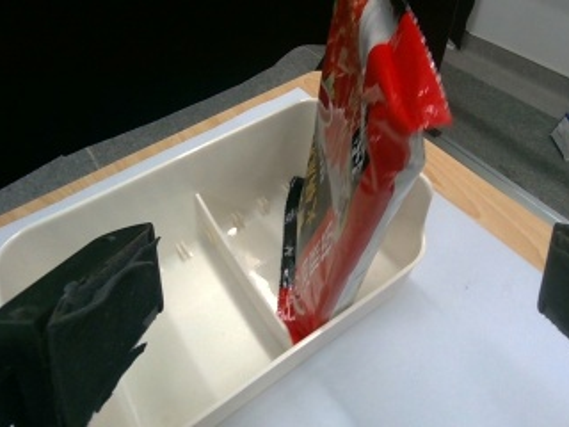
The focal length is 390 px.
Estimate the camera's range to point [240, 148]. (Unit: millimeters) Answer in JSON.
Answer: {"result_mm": 286}
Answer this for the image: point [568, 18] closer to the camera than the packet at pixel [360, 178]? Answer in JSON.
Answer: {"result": false}
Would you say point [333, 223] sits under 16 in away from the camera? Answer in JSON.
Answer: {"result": true}
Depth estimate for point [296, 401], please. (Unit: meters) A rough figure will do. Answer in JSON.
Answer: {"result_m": 0.25}
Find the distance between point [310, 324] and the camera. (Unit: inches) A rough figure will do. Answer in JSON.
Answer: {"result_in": 9}
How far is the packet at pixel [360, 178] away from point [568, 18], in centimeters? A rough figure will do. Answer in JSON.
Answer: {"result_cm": 160}
